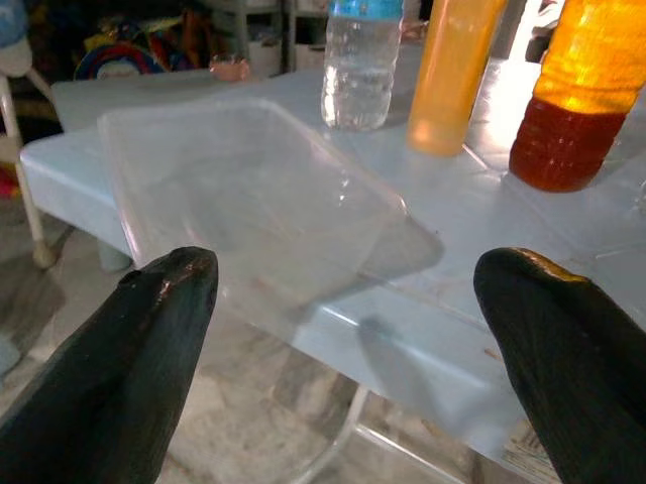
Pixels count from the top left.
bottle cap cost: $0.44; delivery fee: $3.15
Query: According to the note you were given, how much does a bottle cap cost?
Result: A bottle cap costs $0.44.
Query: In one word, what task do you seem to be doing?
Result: Grasping
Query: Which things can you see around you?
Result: I can see a clear plastic container, a pale blue table, several bottles, and shelves and clutter in the background.
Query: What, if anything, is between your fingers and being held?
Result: Nothing, the gripper looks open
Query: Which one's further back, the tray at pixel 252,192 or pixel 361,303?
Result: The tray at pixel 252,192.
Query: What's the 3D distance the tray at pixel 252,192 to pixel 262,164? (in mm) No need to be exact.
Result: 38 millimeters.
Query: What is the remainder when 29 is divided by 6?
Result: The remainder is 5
